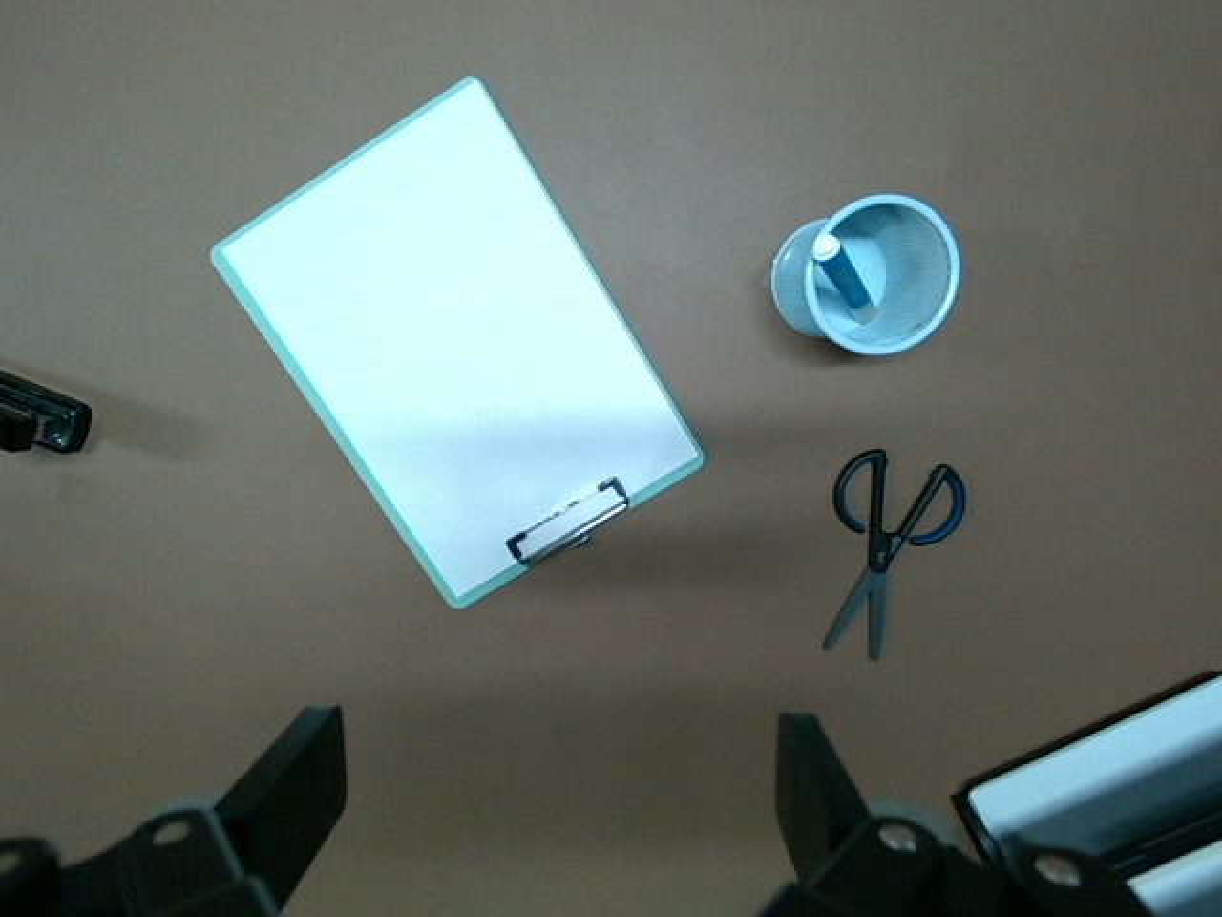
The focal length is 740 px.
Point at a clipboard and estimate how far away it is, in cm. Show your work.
Location: (451, 337)
Opposite edges: (340, 162), (582, 541)
Span in pixels = sqrt((582 - 340)^2 + (541 - 162)^2) = 450 px
Physical span: about 31.0 cm
Distance = focal length * physical span / span in pixels = 740 * 31.0 / 450 = 51.0 cm
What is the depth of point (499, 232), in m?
0.507
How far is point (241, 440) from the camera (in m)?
0.534
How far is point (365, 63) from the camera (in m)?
0.487
